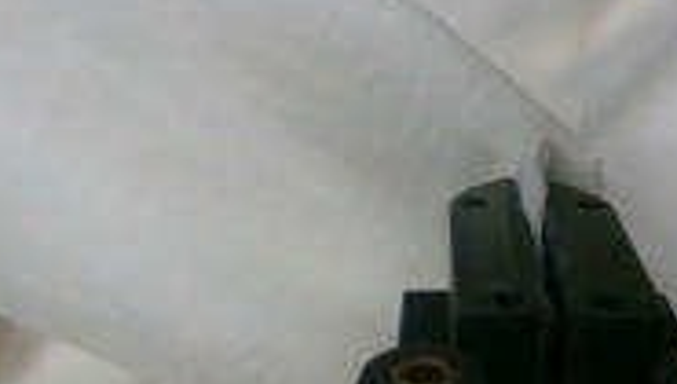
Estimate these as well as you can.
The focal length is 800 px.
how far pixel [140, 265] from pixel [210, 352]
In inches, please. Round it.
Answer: approx 1 inch
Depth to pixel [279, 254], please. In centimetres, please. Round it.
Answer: 15 centimetres.
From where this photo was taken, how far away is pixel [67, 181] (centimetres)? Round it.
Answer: 17 centimetres.
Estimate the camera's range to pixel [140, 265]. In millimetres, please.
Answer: Estimated at 157 millimetres.
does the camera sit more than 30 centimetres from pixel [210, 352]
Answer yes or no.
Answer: no
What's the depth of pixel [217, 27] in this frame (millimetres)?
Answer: That's 177 millimetres.
